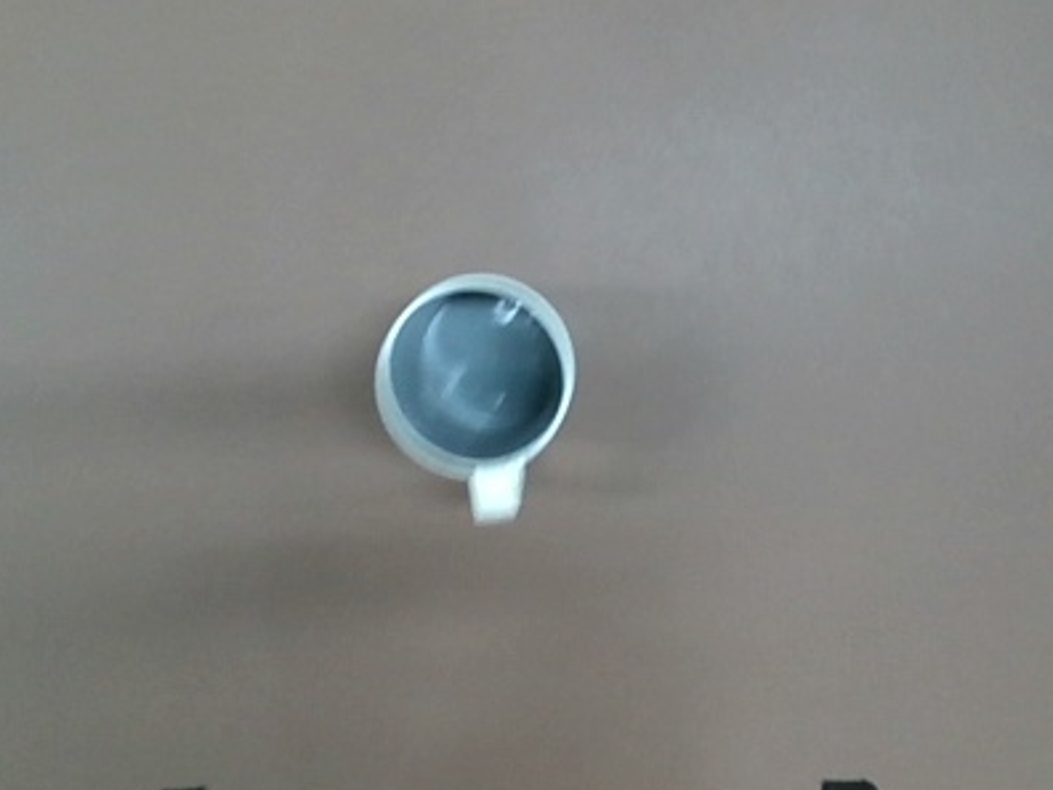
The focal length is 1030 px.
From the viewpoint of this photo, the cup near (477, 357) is 504 mm away.
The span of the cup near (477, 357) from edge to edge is 89 mm.
